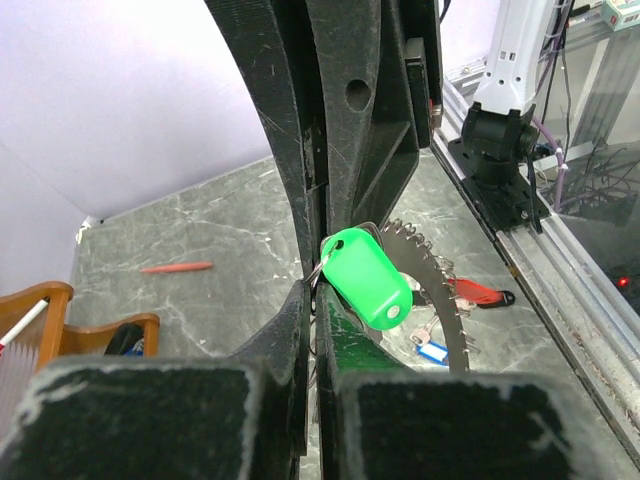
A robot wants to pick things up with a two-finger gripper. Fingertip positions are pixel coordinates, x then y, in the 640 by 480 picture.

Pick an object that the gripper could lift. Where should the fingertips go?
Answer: [[468, 296], [496, 281]]

